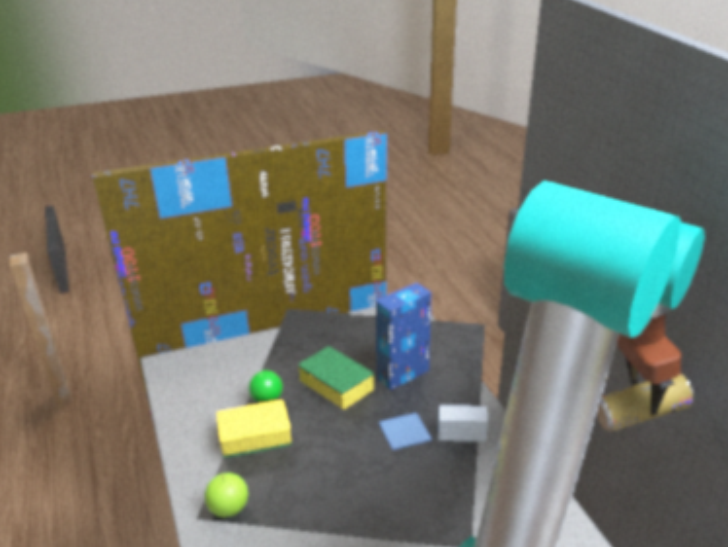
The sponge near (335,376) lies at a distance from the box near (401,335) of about 0.13m.
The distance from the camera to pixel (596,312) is 0.62m.
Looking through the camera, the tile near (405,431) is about 1.22m away.
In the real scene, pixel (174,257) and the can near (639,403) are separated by 0.95m, point to point.
